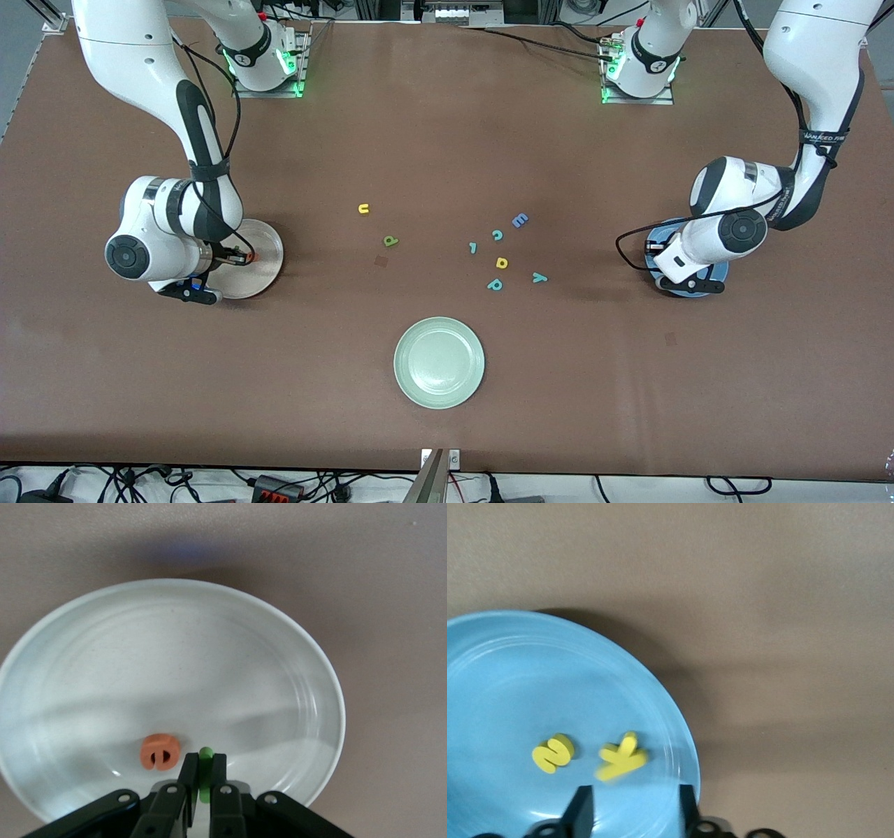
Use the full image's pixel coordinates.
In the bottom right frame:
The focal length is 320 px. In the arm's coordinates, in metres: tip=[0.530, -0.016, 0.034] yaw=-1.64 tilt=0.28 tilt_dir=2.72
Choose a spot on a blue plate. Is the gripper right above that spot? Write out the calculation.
Blue plate: pixel (474, 672)
Going straight down, the gripper lands at: (644, 766)
Error right in the picture ≈ -0.099 m
Error up in the picture ≈ 0.059 m
Picture right, in the arm's axes = (cos(yaw), sin(yaw)) = (cos(-1.64), sin(-1.64)) = (-0.069, -0.998)
Picture up, in the arm's axes = (-sin(yaw), cos(yaw)) = (0.998, -0.069)
Move = error right × picture right + error up × picture up = -0.099 × (-0.069, -0.998) + 0.059 × (0.998, -0.069) = (0.066, 0.095) m
New position = tip + move = (0.530, -0.016) + (0.066, 0.095) = (0.596, 0.079) m
Distance to move = √(0.066² + 0.095²) = 0.116 m
Lined up (within 0.02 m)? 0.116 ≥ 0.02, so no
